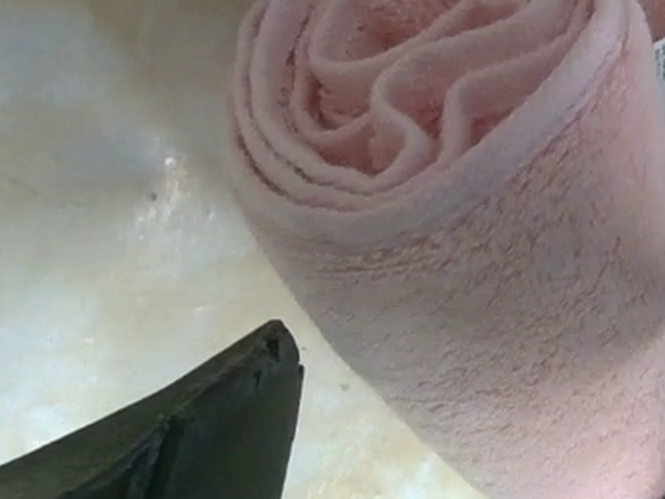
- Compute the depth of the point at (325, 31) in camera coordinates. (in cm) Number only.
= 13.8
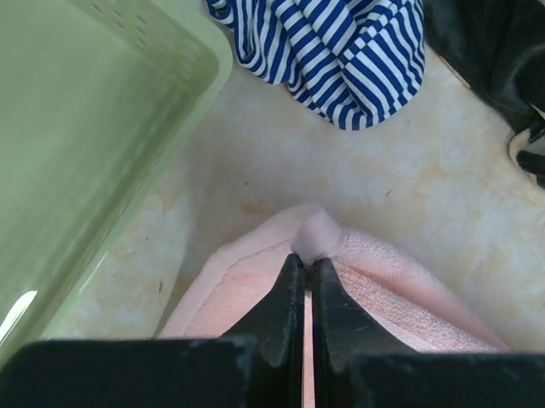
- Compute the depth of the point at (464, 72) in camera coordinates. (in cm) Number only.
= 34.1
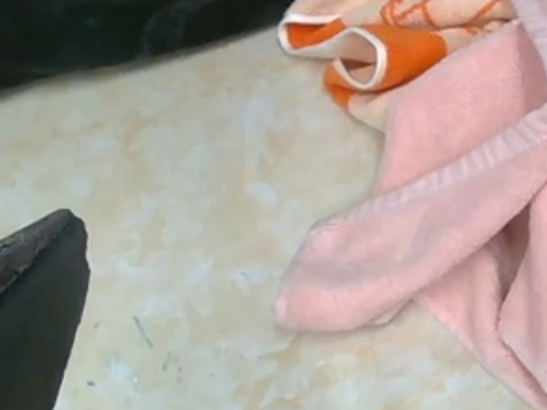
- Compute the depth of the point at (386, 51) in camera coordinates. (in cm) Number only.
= 46.9
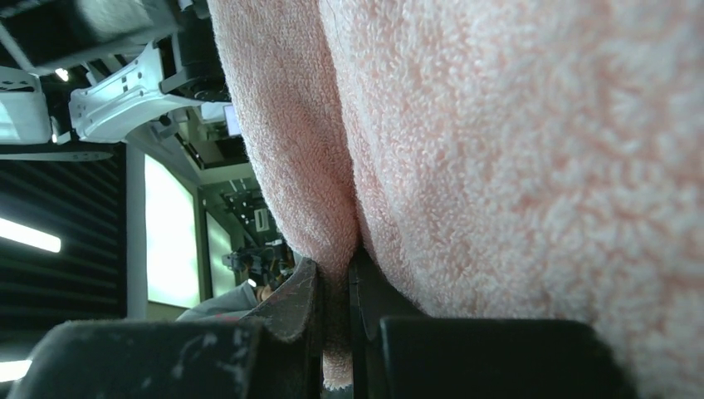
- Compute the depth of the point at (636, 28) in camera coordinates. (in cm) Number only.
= 4.6
